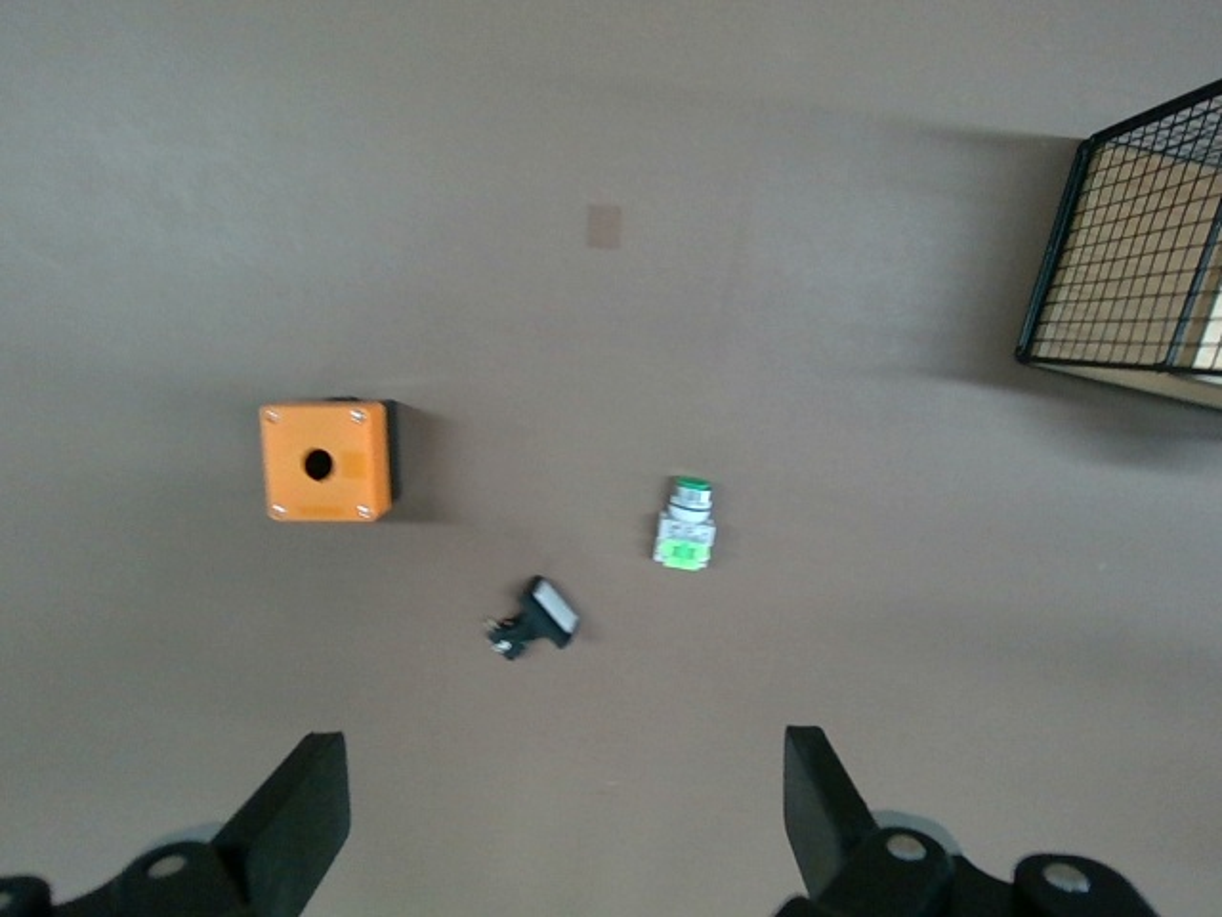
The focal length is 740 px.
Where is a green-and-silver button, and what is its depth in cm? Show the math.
Location: (684, 526)
Edge pixels: (679, 568), (696, 477)
Size in the image = √((696 - 679)² + (568 - 477)²) = 93 px
Actual size ≈ 6.7 cm
Depth = focal length · actual size / size in the image = 740 · 6.7 / 93 = 53.3 cm
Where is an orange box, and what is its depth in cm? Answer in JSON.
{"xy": [331, 463], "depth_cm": 49.8}
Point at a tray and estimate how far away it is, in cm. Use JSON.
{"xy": [1125, 258], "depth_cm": 45.2}
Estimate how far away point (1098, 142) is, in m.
0.49
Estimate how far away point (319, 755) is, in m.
0.14
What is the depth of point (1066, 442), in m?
0.55
